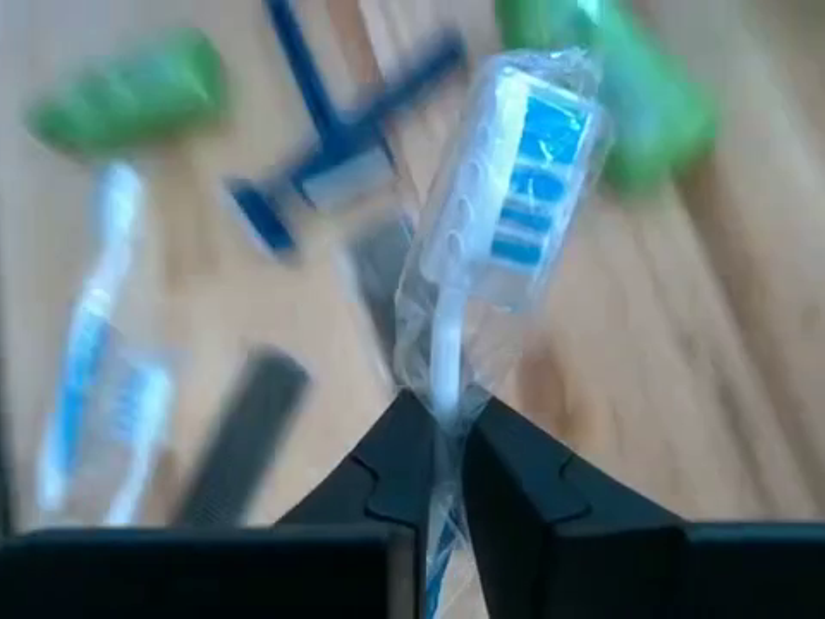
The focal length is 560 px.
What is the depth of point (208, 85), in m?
0.251
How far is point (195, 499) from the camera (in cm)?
22.6
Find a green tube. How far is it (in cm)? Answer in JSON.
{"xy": [150, 93], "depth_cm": 24.4}
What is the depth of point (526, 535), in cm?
6.4
